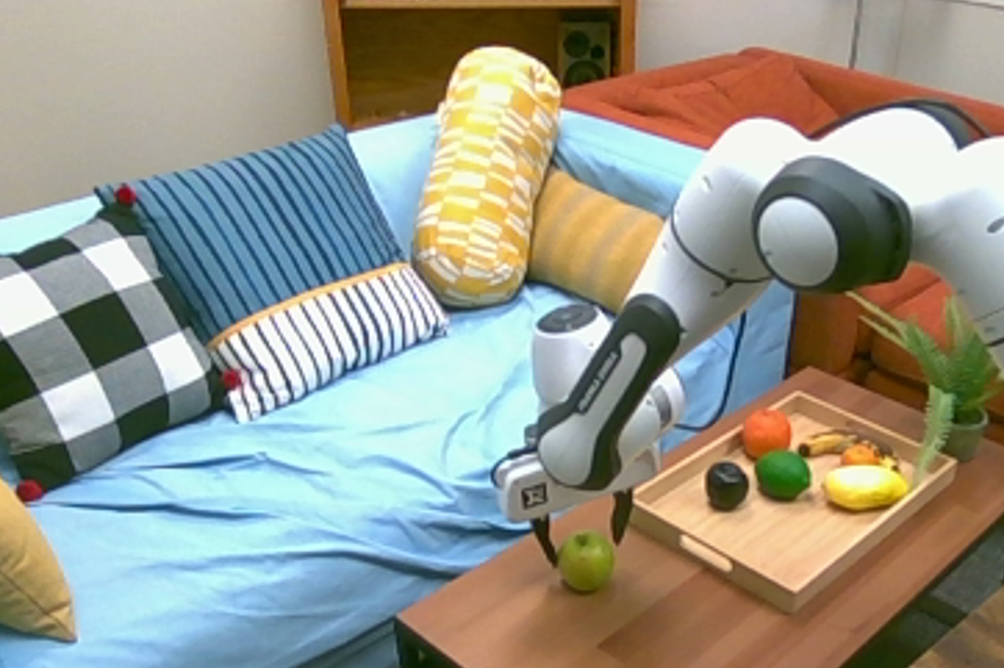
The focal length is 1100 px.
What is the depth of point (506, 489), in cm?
126.8
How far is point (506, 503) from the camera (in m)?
1.279
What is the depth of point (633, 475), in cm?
133.2
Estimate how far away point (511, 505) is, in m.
1.283
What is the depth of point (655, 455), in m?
1.322
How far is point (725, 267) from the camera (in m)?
0.959
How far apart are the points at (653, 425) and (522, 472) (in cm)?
19.6
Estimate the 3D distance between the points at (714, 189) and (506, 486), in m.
0.468
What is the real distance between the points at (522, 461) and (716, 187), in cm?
45.1
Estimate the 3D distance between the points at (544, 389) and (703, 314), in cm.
26.6
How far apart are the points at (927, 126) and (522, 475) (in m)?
0.604
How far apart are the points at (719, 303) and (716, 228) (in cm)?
7.2
